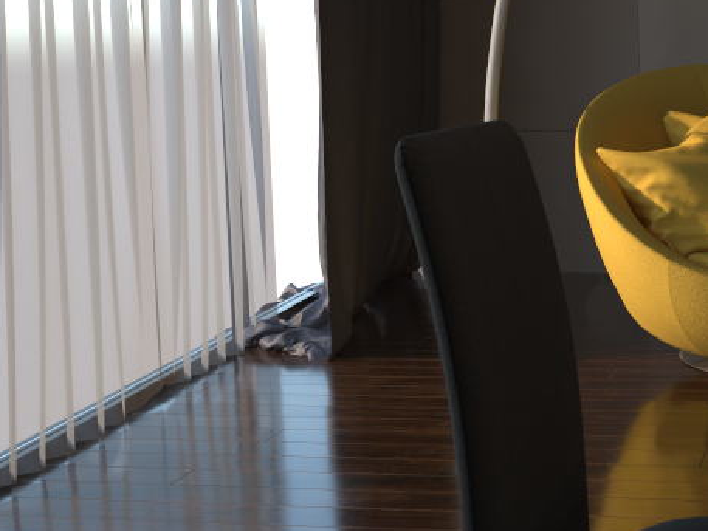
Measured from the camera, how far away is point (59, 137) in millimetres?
3890

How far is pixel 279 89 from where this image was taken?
5.84m

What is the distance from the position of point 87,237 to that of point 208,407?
71cm

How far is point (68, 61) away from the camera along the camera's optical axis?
13.0 ft

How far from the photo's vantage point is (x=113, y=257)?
13.8ft

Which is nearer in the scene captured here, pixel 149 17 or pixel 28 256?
pixel 28 256

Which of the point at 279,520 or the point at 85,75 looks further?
the point at 85,75

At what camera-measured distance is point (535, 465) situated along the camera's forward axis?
1.39 meters

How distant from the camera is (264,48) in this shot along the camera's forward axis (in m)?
5.44

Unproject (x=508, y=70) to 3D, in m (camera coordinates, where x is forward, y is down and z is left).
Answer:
(6.63, -0.95, -0.75)

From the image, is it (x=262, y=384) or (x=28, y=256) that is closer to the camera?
(x=28, y=256)

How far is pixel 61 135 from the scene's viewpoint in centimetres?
399

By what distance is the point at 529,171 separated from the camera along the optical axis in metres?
1.56

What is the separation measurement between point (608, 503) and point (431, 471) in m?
0.54

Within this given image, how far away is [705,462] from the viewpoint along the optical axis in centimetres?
343

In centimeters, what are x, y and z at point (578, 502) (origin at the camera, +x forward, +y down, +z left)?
(157, 27, -26)

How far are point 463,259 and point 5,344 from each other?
102 inches

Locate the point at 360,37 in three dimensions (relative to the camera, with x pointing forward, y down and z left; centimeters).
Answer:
(547, -91, -2)

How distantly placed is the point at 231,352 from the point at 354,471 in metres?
1.60

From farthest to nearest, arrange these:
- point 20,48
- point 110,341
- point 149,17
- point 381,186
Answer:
1. point 381,186
2. point 149,17
3. point 110,341
4. point 20,48

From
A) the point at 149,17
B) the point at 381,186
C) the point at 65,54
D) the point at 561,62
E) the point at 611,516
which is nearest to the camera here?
the point at 611,516

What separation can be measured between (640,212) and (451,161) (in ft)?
10.4

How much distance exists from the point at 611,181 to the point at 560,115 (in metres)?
2.23
